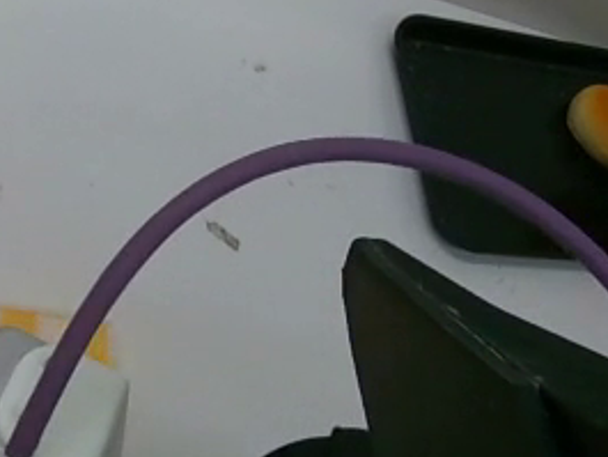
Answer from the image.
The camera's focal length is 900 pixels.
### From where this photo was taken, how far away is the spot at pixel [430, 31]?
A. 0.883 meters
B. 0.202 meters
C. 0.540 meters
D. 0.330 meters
A

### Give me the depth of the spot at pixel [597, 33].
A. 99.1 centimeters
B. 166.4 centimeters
A

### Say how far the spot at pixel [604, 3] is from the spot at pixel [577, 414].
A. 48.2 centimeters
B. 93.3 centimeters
B

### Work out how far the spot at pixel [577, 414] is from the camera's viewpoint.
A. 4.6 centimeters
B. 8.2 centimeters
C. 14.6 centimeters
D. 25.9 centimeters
B

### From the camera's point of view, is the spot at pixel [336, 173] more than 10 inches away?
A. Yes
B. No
A

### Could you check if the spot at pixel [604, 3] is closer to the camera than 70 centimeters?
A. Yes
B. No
B

